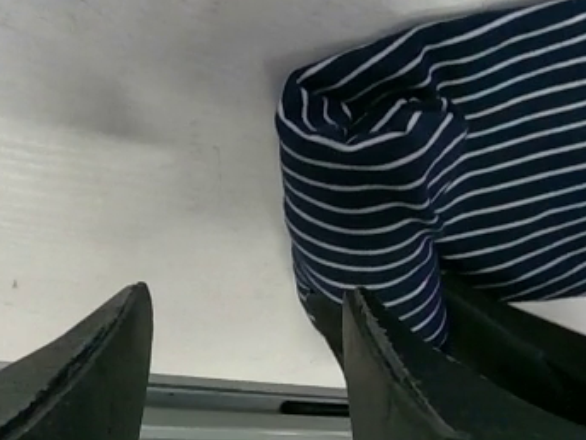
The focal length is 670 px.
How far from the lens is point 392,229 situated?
18.0 cm

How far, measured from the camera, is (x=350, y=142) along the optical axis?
16.7 centimetres

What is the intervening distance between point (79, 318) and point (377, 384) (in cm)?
14.6

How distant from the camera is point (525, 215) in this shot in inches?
8.77

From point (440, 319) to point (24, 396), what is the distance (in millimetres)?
151

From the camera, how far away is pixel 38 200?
0.183 m

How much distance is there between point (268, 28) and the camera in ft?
0.533

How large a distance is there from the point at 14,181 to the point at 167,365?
0.107 meters

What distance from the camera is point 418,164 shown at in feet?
0.567

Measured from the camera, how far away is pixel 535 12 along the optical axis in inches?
6.93

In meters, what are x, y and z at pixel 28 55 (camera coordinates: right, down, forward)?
(-0.061, -0.038, 0.152)

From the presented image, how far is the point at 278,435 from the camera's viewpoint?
32.9cm

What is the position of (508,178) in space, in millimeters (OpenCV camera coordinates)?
(67, -13, 211)

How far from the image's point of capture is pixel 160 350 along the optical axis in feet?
0.814

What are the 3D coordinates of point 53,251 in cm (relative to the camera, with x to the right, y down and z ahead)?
(-7.2, 0.9, 19.8)

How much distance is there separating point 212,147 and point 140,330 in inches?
2.62

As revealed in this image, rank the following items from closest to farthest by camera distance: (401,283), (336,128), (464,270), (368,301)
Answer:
1. (368,301)
2. (336,128)
3. (401,283)
4. (464,270)

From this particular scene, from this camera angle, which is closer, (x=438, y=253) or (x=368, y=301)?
(x=368, y=301)

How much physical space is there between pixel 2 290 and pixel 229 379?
10.5cm

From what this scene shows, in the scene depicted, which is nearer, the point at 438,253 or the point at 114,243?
the point at 114,243

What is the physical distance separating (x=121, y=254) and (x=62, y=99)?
6.0 cm

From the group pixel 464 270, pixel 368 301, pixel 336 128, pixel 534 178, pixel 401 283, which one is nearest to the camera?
pixel 368 301

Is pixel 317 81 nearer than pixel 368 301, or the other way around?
pixel 368 301
